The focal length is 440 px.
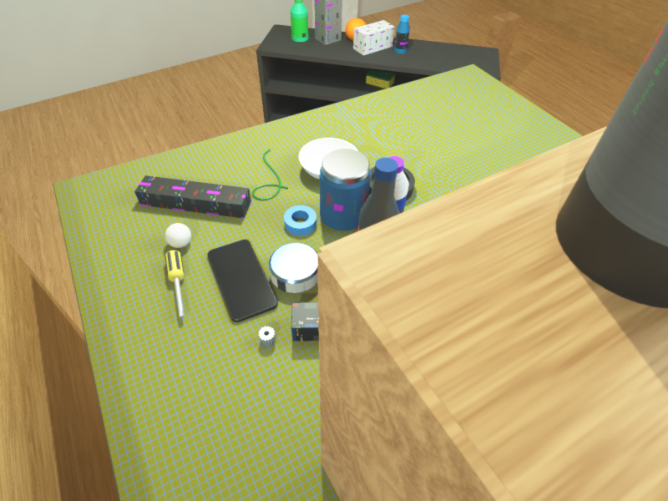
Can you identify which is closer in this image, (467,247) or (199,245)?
(467,247)

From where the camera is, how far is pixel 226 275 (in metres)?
0.735

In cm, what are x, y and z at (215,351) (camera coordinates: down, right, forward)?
(14.9, -17.5, 65.3)

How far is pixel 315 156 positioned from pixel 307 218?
6.98 inches

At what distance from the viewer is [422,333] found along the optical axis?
0.213 meters

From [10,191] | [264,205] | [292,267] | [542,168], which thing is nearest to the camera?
[542,168]

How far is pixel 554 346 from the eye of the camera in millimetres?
210

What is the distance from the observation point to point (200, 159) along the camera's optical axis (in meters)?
0.944

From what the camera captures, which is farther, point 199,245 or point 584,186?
point 199,245

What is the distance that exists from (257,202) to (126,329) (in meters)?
0.330

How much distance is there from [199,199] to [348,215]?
27.7 centimetres

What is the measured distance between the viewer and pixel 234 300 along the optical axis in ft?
2.305

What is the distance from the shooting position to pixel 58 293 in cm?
183.0

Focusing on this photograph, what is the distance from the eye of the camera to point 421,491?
0.794 ft

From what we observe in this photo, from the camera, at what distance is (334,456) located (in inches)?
17.61

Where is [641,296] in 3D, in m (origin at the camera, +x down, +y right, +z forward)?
(0.023, 0.155, 0.223)

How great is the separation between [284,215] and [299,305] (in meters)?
0.215
